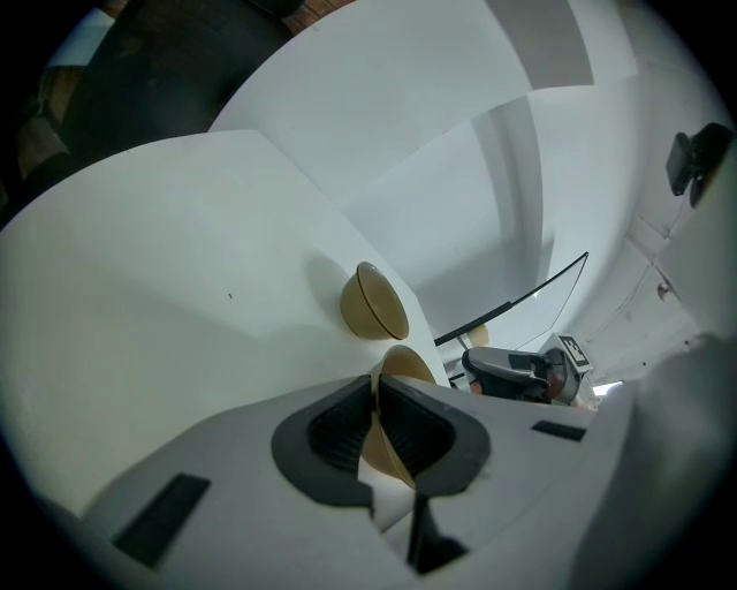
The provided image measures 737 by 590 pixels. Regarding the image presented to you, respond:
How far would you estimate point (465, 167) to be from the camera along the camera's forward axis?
20.89 inches

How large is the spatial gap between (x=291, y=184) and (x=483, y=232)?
34.00 inches

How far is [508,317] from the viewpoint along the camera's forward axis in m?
0.918

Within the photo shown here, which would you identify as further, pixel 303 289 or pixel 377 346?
pixel 377 346

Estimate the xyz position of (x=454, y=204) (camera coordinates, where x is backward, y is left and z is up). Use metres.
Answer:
(-0.644, -0.353, 0.371)

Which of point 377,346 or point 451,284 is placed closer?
point 377,346

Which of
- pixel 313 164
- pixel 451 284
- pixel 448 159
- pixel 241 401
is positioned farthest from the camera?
pixel 451 284

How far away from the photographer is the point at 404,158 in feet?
1.203

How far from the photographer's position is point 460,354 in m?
2.049

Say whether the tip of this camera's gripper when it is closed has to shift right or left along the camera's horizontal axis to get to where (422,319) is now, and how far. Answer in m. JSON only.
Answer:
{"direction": "right", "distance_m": 0.186}

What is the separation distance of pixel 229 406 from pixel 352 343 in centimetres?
14.7

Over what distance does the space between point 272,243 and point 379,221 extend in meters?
0.572

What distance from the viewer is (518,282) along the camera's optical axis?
1104 mm

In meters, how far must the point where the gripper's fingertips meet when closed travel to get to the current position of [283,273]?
0.132

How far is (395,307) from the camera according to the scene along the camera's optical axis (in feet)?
0.867

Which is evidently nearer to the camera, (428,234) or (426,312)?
(428,234)

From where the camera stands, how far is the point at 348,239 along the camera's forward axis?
0.387 meters

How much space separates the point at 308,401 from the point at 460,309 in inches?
53.78

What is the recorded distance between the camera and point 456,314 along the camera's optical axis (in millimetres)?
1273

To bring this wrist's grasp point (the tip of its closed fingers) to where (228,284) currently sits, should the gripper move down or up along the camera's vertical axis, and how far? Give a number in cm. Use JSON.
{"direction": "up", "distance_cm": 6.0}

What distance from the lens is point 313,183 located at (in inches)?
14.96

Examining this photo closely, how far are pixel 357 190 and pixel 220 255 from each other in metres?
0.394

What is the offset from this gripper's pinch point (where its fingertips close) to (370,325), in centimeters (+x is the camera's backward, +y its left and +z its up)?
(-7.9, 0.8, 1.7)

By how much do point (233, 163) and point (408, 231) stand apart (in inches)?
26.13

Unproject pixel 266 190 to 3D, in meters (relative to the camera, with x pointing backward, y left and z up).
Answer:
(-0.201, 0.144, 0.142)

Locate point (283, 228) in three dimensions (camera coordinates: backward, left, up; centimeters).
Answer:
(-20.0, 10.9, 8.1)

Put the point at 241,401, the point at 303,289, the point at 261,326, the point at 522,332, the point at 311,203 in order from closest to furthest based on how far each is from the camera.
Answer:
the point at 241,401 < the point at 261,326 < the point at 303,289 < the point at 311,203 < the point at 522,332
